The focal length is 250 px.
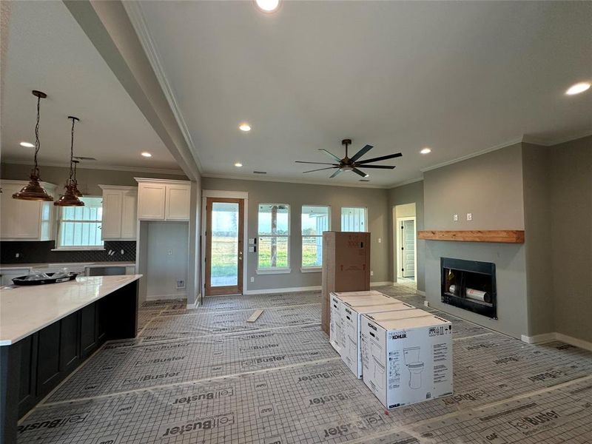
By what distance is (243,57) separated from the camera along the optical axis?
1948 mm

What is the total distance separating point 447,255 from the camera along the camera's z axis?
14.4 ft

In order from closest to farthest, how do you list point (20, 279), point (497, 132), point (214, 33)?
point (214, 33)
point (20, 279)
point (497, 132)

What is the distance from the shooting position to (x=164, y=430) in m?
1.88

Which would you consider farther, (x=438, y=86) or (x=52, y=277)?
(x=52, y=277)

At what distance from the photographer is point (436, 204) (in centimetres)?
462

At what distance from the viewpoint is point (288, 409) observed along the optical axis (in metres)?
2.08

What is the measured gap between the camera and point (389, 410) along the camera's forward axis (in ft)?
6.75

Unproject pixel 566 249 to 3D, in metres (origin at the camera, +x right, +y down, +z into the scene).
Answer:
(3.58, 0.37, 3.32)

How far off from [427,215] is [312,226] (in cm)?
255

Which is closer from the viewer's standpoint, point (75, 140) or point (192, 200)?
point (75, 140)

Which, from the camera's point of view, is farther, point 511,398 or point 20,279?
point 20,279

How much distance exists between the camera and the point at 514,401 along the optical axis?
85.9 inches

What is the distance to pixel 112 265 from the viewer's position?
4.54 meters

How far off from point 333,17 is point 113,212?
4.94 meters

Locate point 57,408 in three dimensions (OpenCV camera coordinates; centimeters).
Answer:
(-198, 155, 208)

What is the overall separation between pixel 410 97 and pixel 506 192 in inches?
89.0

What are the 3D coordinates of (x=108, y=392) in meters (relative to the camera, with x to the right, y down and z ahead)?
(-1.71, 1.56, 2.29)

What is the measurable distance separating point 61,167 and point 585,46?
282 inches

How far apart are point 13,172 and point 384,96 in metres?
6.26

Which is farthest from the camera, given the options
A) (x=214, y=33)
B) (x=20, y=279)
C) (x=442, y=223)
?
(x=442, y=223)

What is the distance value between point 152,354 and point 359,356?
239 cm

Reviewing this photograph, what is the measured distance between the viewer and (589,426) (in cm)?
192
